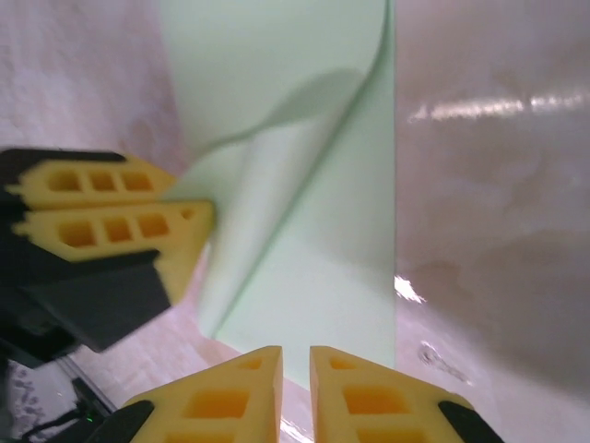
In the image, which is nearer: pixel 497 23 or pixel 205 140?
pixel 497 23

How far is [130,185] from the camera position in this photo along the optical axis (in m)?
0.130

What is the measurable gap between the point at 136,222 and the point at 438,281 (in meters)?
0.092

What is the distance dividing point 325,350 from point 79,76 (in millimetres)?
204

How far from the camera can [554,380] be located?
0.268ft

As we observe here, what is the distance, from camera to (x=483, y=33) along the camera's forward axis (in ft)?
0.233

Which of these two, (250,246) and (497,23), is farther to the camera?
(250,246)

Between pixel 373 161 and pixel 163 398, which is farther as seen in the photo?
pixel 373 161

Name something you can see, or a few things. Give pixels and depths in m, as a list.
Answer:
- sheet (323, 267): 0.120 m

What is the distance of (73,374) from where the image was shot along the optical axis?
514mm

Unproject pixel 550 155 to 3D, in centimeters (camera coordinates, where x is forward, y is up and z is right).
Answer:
(7.0, 1.4, 5.0)

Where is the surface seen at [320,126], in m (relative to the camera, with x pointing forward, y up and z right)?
(0.101, 0.027, 0.007)

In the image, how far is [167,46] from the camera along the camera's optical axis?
0.139m

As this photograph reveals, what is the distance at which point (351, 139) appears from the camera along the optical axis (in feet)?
0.322

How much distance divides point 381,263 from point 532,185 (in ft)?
0.142

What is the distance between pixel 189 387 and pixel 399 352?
0.066 m

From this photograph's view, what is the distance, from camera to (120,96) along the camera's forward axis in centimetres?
17.5

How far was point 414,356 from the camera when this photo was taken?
106mm
